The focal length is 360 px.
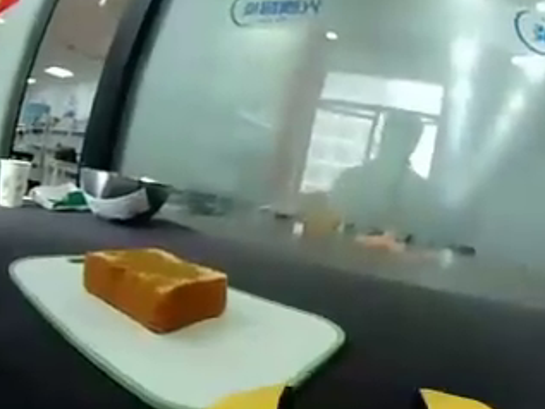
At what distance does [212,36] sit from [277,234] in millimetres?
532

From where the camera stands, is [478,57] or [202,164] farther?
[202,164]

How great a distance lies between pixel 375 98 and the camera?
667mm

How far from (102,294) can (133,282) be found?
45mm

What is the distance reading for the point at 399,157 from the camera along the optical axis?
2.107 feet

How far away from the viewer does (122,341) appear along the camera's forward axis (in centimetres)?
21.2

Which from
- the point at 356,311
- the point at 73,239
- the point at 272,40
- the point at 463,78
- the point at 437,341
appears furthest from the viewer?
the point at 272,40

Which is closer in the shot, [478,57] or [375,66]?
[478,57]

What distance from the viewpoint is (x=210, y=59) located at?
85.7 cm

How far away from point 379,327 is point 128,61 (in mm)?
968

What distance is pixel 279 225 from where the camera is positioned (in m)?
0.75

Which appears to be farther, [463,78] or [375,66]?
[375,66]

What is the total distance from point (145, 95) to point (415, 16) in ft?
2.39

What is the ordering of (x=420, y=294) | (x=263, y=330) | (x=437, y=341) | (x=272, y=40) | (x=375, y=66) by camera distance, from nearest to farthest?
(x=263, y=330) → (x=437, y=341) → (x=420, y=294) → (x=375, y=66) → (x=272, y=40)

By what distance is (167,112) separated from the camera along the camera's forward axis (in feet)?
2.99

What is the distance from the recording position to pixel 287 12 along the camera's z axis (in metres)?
0.77

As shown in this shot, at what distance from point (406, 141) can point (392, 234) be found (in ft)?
0.58

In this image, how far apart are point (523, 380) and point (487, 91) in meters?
0.54

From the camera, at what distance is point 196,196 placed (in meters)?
0.85

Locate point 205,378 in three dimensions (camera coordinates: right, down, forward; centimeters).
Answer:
(-4.2, 9.7, 18.9)

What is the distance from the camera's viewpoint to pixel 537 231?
520 mm

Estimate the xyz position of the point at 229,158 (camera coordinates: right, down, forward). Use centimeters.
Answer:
(-9.9, -10.2, 81.4)

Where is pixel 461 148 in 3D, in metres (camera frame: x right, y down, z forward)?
(0.337, -0.106, 0.589)
